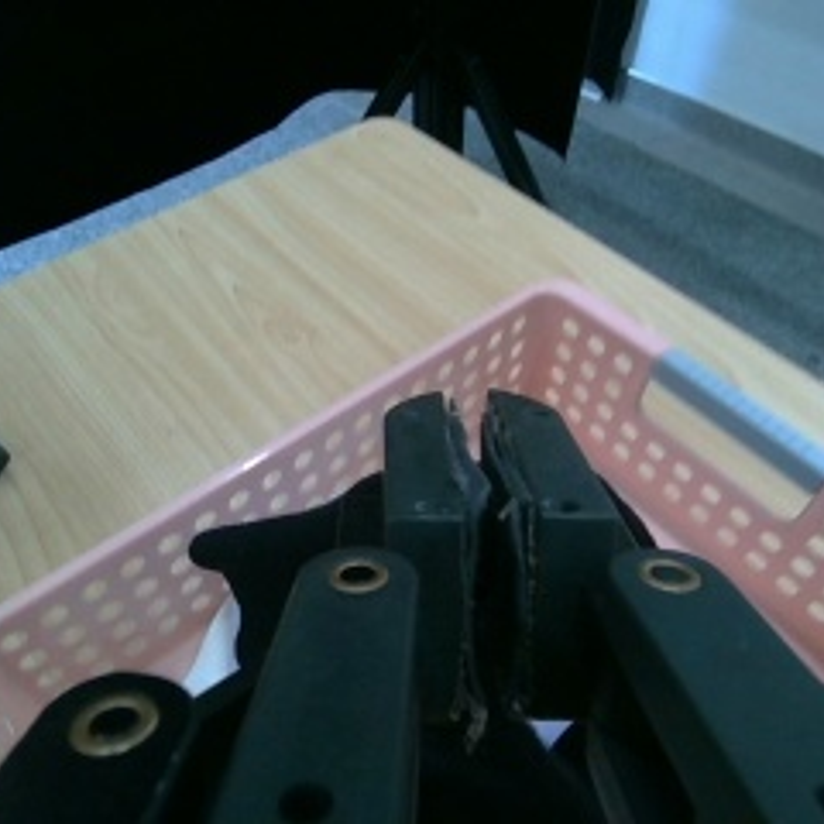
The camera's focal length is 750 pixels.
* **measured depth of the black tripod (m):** 1.40
